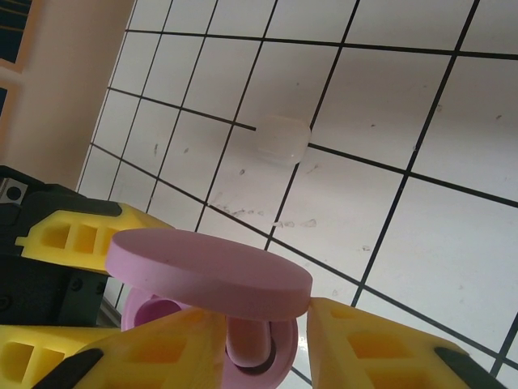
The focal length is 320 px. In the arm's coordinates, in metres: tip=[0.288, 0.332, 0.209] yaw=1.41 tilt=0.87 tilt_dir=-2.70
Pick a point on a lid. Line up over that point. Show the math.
Lid: at (210, 271)
Where the gripper would land: (267, 315)
Offset right in the image ≈ 0.002 m
Offset up in the image ≈ 0.012 m
Image right, in the arm's axes = (cos(yaw), sin(yaw)) = (cos(1.41), sin(1.41)) = (0.160, 0.987)
Image up, in the arm's axes = (-sin(yaw), cos(yaw)) = (-0.987, 0.160)
Move = offset right * image right + offset up * image up = 0.002 * (0.160, 0.987) + 0.012 * (-0.987, 0.160) = (-0.012, 0.004) m
Target = tip + move = (0.288, 0.332) + (-0.012, 0.004) = (0.276, 0.336) m
Distance to move = sqrt((-0.012)^2 + 0.004^2) = 0.013 m
Lined up before moving (within 0.02 m)? 0.013 < 0.02, so yes
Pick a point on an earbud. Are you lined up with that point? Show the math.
Earbud: at (249, 344)
Where the gripper would land: (267, 315)
Offset right in the image ≈ -0.006 m
Offset up in the image ≈ -0.008 m
Image right, in the arm's axes = (cos(yaw), sin(yaw)) = (cos(1.41), sin(1.41)) = (0.160, 0.987)
Image up, in the arm's axes = (-sin(yaw), cos(yaw)) = (-0.987, 0.160)
Move = offset right * image right + offset up * image up = -0.006 * (0.160, 0.987) + (-0.008) * (-0.987, 0.160) = (0.007, -0.007) m
Target = tip + move = (0.288, 0.332) + (0.007, -0.007) = (0.295, 0.325) m
Distance to move = sqrt(0.007^2 + (-0.007)^2) = 0.010 m
Lined up (within 0.02 m)? 0.010 < 0.02, so yes
